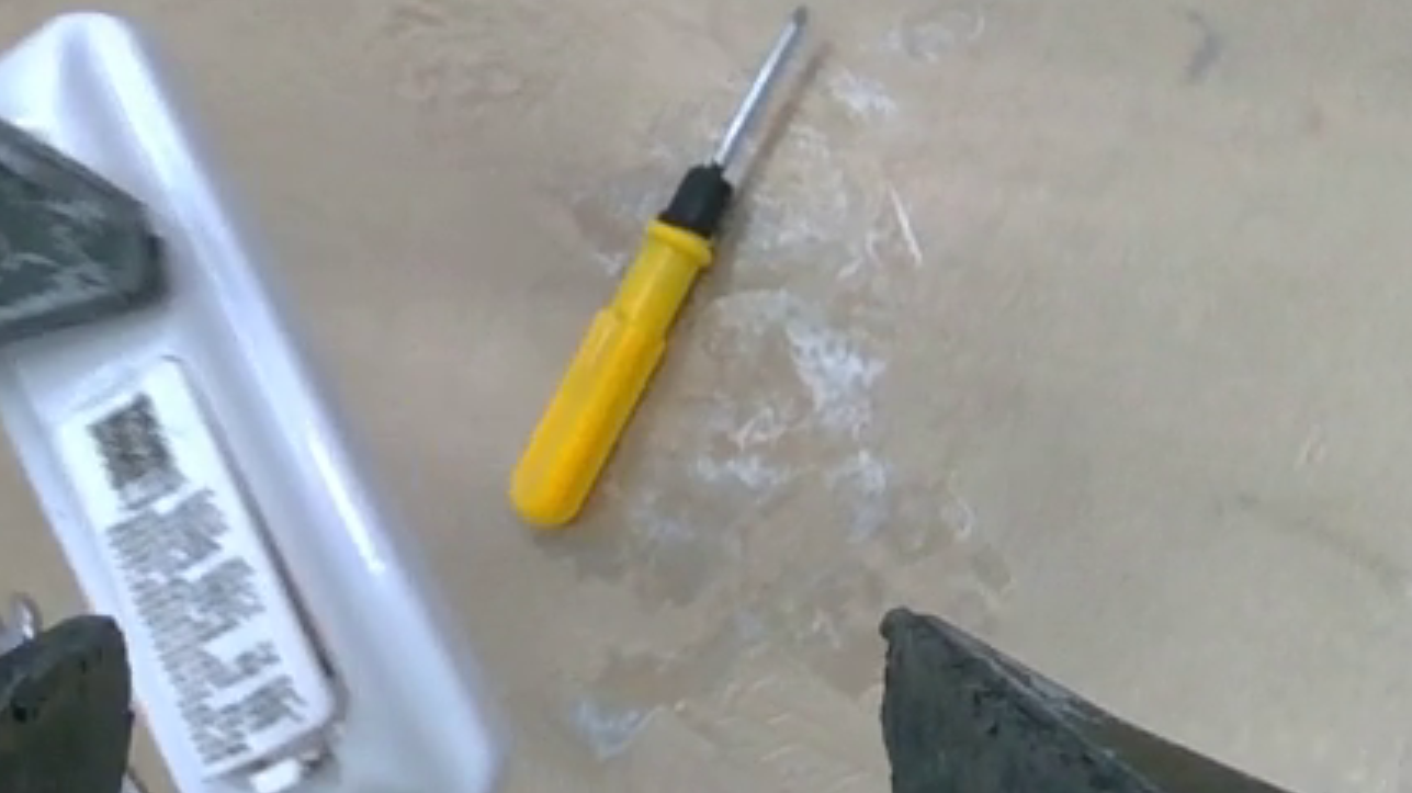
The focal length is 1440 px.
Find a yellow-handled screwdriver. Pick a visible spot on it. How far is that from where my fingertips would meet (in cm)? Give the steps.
Where the fingertips would meet: at (498, 657), depth ≈ 14.8 cm
Yellow-handled screwdriver: at (617, 360), depth ≈ 35.6 cm
Ahead = object depth - fingertip depth = 35.6 - 14.8 = 20.8 cm
Right of the fingertips ≈ 2.7 cm
Down from the fingertips ≈ -3.7 cm
Distance = √(ahead² + right² + down²) = √(20.8² + 2.7² + (-3.7)²) = 21.3 cm
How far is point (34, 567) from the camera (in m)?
0.46
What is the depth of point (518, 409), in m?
0.39
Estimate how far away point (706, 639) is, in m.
0.34
